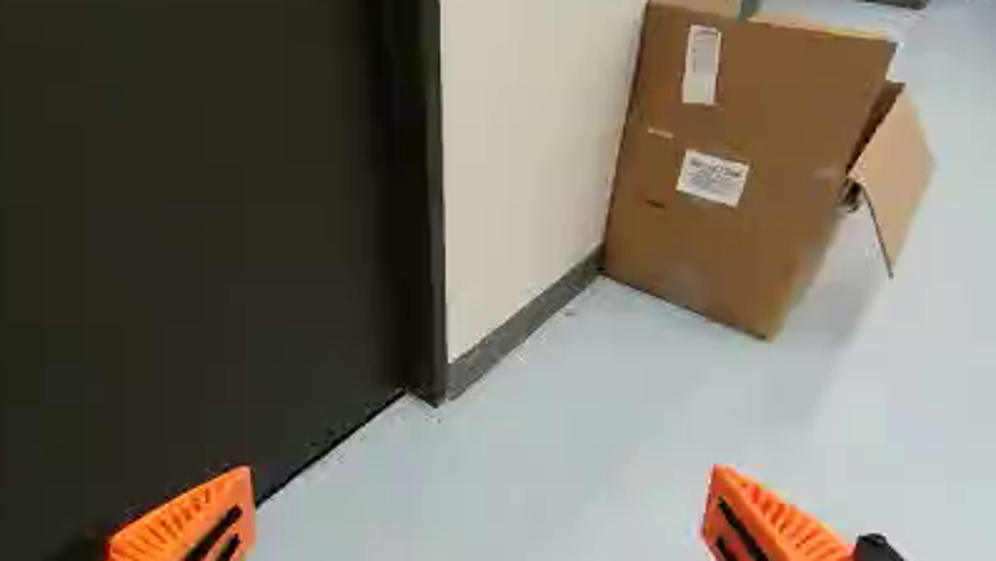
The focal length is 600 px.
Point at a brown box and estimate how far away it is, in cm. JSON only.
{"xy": [764, 123], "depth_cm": 124.6}
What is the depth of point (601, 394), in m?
1.310
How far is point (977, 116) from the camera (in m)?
2.726
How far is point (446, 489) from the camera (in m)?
1.104
